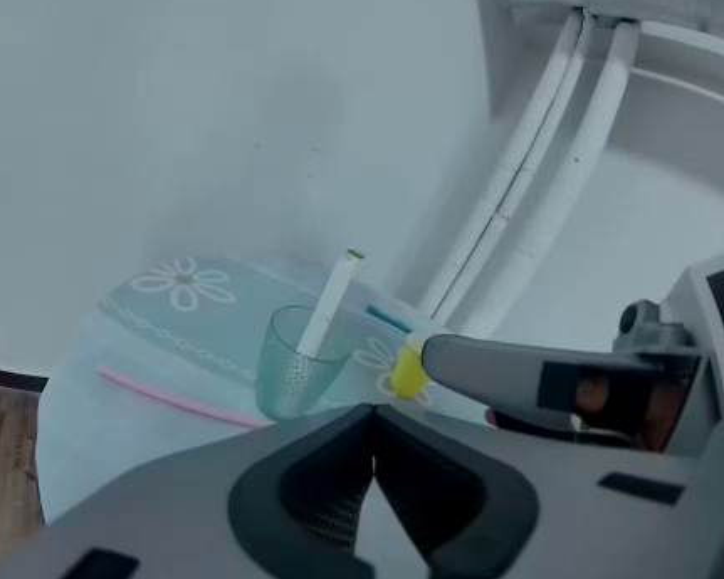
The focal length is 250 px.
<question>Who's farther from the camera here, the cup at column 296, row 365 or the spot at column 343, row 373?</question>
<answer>The spot at column 343, row 373.</answer>
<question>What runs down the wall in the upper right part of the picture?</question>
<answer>White pipes run down the wall there.</answer>
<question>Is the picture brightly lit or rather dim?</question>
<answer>The picture is rather dim, with a cool bluish-grey cast.</answer>
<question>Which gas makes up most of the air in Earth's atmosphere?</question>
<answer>Nitrogen makes up most of Earth's atmosphere.</answer>
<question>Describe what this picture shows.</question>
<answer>A gripper is held over a round table with a flower-patterned covering, on which there are a clear cup with a white stick-like object in it, a pink strip and a small yellow object, with white pipes along the wall behind.</answer>
